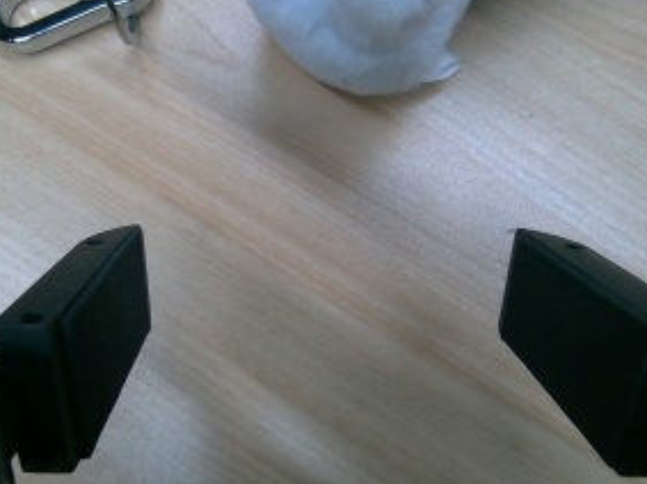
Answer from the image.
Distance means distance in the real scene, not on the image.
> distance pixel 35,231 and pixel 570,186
140 millimetres
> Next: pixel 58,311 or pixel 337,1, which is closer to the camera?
pixel 58,311
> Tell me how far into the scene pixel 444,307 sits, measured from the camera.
127 millimetres
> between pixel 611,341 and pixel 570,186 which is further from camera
pixel 570,186
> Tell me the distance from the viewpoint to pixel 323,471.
120 millimetres
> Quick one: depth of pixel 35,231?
126 millimetres
